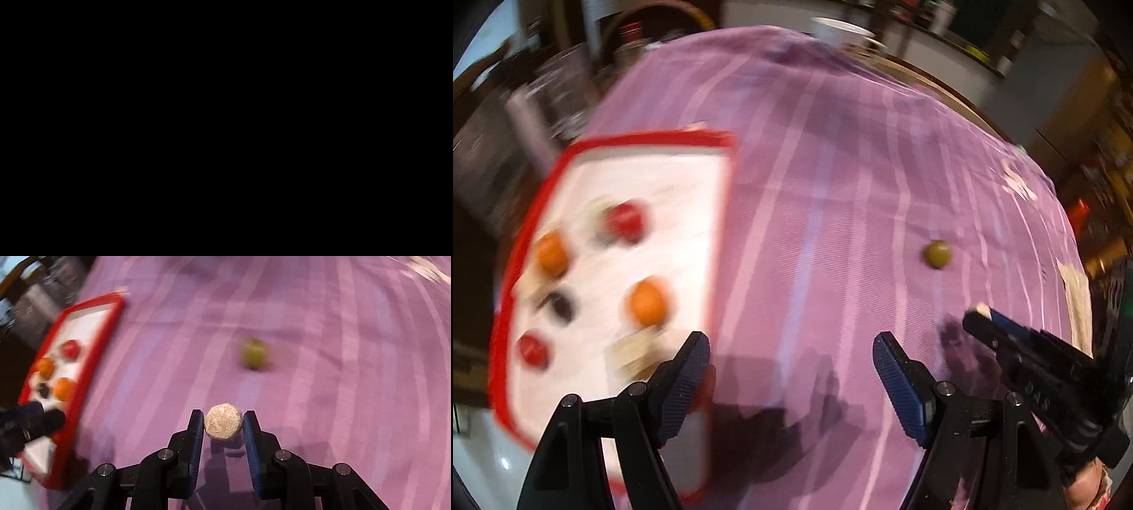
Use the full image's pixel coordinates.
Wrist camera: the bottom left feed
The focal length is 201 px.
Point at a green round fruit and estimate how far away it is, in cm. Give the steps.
Location: (252, 351)
Edges: (254, 338), (254, 370)
Span in pixels = 370 - 338 = 32 px
Actual span ~ 2.8 cm
Depth = focal length * actual span / span in pixels = 201 * 2.8 / 32 = 17.6 cm
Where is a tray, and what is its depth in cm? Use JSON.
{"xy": [106, 301], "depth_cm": 29.4}
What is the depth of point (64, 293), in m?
0.422
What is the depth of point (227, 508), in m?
0.122
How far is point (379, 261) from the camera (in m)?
0.213
